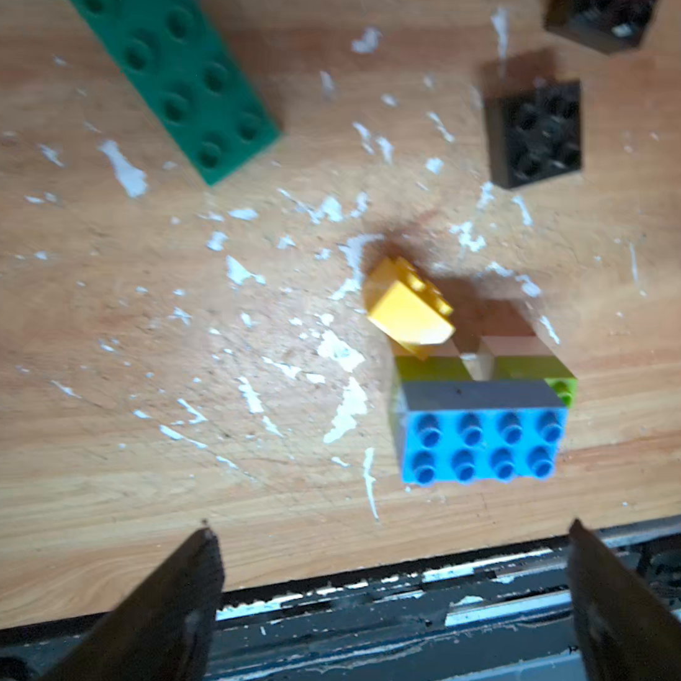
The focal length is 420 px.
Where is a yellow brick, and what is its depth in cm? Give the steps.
Pixel: (407, 306)
Edge pixels: (385, 332), (430, 283)
Size in pixels = √((430 − 385)² + (332 − 283)²) = 67 px
Physical size ≈ 2.6 cm
Depth = focal length × physical size ÷ size in pixels = 420 × 2.6 ÷ 67 = 16.3 cm
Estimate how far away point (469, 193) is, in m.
0.18
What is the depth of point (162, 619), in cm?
7.3
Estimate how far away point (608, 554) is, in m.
0.08
